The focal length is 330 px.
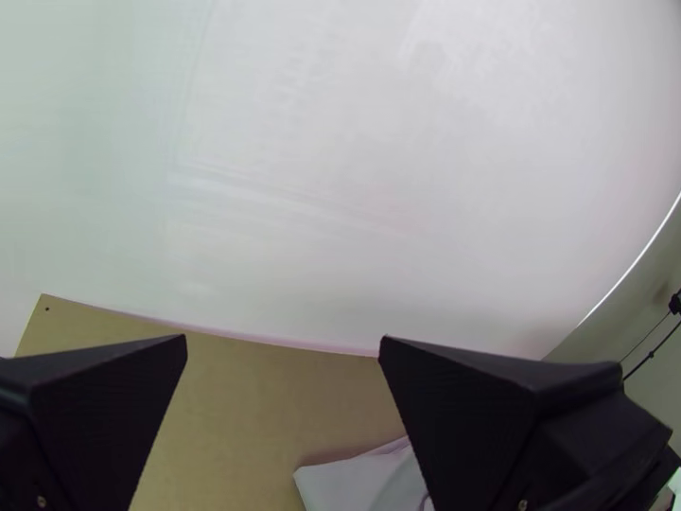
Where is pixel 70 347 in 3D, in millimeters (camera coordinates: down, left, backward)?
(137, 384, -339)

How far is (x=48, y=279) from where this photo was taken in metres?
0.356

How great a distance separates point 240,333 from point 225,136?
0.332m

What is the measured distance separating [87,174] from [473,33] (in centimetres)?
46.2

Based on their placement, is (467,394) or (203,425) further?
(203,425)

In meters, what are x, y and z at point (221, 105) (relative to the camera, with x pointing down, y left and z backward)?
(-0.149, 0.111, -0.282)

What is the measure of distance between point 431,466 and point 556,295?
0.823 meters

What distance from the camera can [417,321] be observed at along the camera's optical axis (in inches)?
23.53

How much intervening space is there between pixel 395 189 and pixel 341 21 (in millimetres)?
209

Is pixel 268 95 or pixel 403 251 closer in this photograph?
pixel 268 95

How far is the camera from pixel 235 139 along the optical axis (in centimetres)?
31.0

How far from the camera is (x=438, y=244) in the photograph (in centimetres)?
47.7

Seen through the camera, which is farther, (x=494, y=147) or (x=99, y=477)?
(x=494, y=147)

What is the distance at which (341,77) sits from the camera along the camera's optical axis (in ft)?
0.951

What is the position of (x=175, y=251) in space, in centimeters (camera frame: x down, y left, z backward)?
(-0.6, 21.1, -38.4)

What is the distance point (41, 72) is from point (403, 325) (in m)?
0.669

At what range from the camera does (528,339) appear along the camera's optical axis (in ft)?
2.684

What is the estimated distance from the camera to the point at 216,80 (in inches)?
10.35

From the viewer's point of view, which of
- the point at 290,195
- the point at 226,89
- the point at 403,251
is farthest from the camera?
the point at 403,251

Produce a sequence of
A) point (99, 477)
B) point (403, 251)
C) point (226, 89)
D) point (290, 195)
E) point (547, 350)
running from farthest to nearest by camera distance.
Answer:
1. point (547, 350)
2. point (403, 251)
3. point (290, 195)
4. point (226, 89)
5. point (99, 477)

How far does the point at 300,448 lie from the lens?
42.0 cm

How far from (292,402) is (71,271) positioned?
39.8 centimetres

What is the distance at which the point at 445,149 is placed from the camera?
371 mm
